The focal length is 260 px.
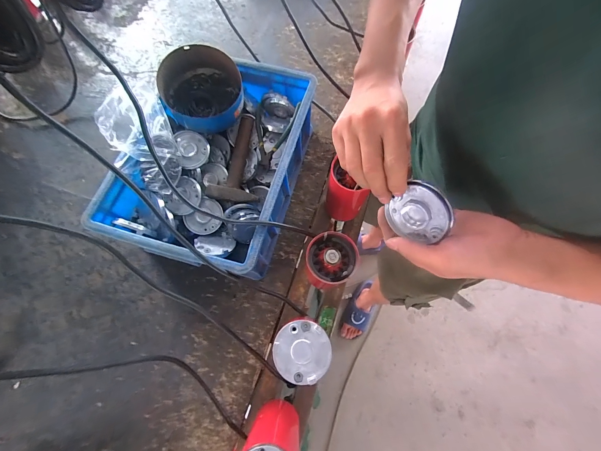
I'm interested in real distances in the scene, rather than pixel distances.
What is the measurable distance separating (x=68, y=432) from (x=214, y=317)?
0.321 m

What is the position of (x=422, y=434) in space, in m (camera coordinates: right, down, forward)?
(0.545, 0.932, 1.144)

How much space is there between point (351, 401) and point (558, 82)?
4.426 ft

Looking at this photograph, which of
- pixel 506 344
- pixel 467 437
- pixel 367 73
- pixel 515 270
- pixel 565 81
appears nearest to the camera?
pixel 565 81

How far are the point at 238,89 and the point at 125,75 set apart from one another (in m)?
0.415

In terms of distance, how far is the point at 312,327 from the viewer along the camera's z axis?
1.128ft

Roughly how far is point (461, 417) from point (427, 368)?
237 millimetres

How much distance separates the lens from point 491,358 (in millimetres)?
1230

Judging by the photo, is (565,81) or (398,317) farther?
(398,317)

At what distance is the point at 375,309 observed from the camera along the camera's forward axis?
1245mm

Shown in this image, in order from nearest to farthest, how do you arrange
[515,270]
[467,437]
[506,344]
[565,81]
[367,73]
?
[565,81] → [515,270] → [367,73] → [467,437] → [506,344]

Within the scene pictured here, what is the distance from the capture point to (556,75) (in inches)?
7.72

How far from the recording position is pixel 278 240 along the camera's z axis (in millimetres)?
554

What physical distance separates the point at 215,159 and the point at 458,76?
42.7cm

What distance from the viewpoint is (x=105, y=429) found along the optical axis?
464 mm

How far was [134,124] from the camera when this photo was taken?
0.429 meters

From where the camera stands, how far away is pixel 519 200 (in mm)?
249

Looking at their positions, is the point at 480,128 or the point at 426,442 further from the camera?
the point at 426,442

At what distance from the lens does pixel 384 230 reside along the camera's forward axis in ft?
1.057

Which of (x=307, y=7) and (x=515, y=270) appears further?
(x=307, y=7)

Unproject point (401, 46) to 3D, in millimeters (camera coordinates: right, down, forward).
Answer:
(115, -203, 289)

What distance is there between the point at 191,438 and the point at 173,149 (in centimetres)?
51.1

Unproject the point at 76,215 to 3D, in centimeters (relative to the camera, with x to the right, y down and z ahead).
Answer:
(-51.0, -2.3, 58.2)
